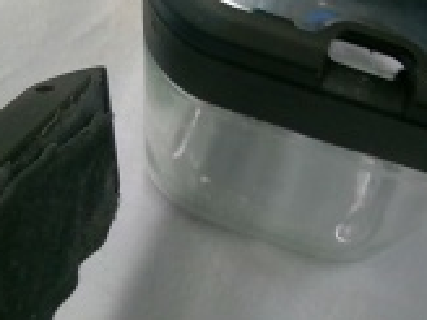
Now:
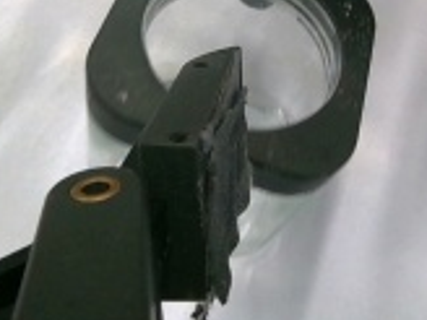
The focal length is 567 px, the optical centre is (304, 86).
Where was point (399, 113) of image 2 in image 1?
out of view
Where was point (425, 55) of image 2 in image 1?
out of view
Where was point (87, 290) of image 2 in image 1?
on the gripper
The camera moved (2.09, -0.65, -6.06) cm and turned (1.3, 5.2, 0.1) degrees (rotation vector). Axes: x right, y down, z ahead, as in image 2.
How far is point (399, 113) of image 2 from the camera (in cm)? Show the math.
Match in image 1: out of view, so can't triangulate
Estimated depth ≈ 26.6 cm
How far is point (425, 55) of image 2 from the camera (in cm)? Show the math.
Match in image 1: out of view, so can't triangulate
Estimated depth ≈ 29.0 cm
